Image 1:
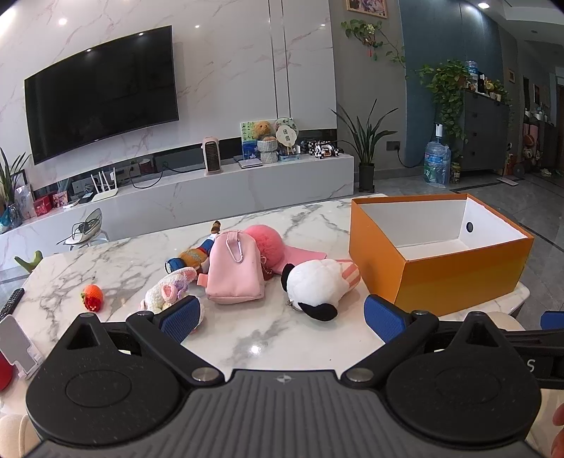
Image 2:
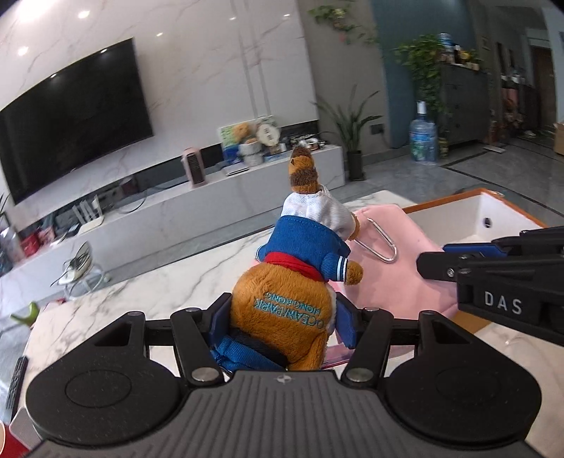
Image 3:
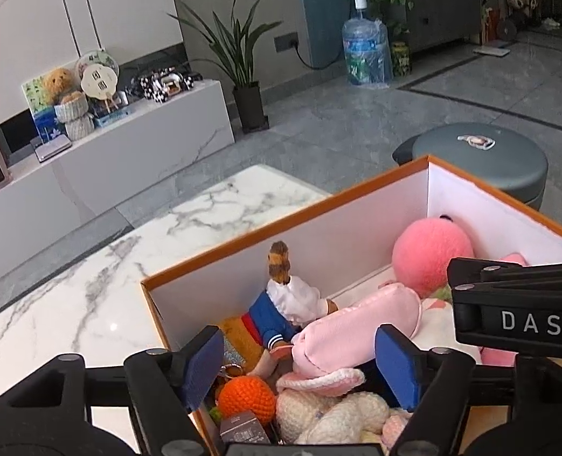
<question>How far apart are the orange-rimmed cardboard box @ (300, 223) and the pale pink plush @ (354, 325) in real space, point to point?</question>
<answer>0.120 m</answer>
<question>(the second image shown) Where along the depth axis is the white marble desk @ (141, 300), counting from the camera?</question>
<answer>0.528 m</answer>
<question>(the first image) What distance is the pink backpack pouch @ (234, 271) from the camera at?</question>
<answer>0.417 m</answer>
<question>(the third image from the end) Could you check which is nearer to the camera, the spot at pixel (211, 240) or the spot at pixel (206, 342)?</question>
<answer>the spot at pixel (206, 342)</answer>
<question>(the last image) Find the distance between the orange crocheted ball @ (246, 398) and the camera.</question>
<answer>0.271 m</answer>
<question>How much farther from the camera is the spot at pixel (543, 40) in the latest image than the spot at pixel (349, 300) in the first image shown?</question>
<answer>2.605 m</answer>
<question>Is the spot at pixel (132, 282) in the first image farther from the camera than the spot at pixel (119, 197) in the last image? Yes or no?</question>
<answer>no</answer>
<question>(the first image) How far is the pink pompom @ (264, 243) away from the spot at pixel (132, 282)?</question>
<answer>0.298 m</answer>
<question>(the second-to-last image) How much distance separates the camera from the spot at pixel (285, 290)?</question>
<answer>0.123 m</answer>
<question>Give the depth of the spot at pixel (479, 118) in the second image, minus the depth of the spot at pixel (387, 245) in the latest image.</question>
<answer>1.874 m</answer>
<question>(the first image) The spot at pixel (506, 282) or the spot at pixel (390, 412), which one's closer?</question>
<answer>the spot at pixel (390, 412)</answer>
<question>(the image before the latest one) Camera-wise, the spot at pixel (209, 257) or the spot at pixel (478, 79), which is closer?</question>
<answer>the spot at pixel (209, 257)</answer>
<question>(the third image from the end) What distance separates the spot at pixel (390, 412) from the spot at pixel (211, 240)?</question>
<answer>0.490 m</answer>
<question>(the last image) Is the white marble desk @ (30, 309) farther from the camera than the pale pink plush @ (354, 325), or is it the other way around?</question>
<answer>the white marble desk</answer>
